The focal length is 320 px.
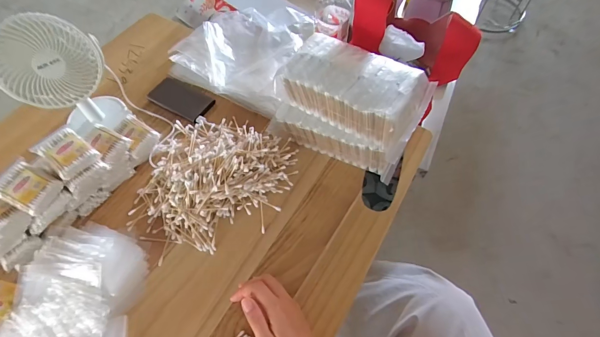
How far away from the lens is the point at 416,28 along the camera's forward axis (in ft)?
2.113

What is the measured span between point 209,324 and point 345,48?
475 millimetres

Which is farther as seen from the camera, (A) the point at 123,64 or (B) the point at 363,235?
(A) the point at 123,64

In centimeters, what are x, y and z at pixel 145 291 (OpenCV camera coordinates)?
(-22.6, 17.9, 46.5)

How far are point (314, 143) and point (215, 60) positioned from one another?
0.295m

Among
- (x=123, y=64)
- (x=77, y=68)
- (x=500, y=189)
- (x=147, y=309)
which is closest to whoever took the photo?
(x=147, y=309)

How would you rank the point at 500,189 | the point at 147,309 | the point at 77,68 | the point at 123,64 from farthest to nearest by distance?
the point at 500,189 > the point at 123,64 > the point at 77,68 > the point at 147,309

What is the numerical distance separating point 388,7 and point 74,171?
554 mm

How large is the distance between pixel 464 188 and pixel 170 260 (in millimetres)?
984

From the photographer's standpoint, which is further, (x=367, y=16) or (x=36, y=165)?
(x=367, y=16)

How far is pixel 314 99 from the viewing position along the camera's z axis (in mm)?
519

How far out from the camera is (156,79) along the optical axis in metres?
0.696

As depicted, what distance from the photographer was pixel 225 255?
19.80 inches

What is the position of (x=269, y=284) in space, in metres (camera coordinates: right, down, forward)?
(-0.041, 0.156, 0.430)

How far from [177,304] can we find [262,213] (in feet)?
0.597

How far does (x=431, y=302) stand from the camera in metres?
0.432

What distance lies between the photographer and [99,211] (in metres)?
0.537

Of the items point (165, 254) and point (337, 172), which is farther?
point (337, 172)

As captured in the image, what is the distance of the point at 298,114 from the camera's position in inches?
21.81

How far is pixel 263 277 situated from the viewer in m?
0.437

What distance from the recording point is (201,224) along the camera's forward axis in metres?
0.501

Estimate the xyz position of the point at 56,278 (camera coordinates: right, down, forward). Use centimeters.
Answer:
(-34.8, 15.7, 45.6)

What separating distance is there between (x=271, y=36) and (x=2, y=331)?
70.1cm
